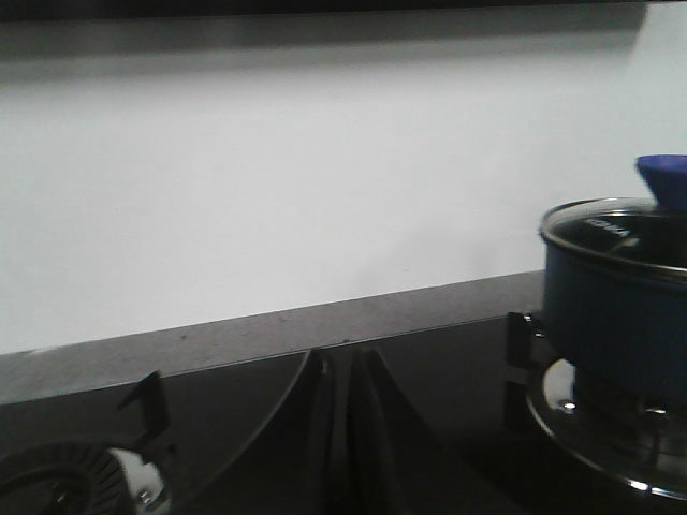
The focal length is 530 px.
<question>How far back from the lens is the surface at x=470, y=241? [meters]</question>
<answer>0.62</answer>
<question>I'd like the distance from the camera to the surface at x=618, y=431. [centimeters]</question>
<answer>35</answer>
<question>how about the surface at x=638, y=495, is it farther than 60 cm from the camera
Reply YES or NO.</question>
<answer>NO</answer>
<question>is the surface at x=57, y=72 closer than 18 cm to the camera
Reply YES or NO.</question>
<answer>NO</answer>
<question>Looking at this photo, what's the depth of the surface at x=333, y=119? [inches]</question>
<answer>21</answer>
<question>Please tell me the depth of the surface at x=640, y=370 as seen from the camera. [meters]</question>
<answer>0.31</answer>
